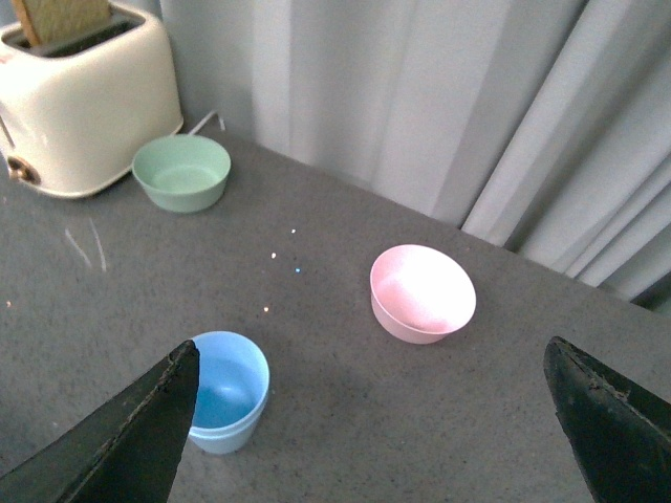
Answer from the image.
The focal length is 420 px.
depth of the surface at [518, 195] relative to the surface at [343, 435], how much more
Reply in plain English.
Roughly 13.6 centimetres farther from the camera.
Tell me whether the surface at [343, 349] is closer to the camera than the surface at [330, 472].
no
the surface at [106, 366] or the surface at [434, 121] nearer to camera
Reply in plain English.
The surface at [106, 366], it seems.
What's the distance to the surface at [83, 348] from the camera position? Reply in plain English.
39.7 centimetres.
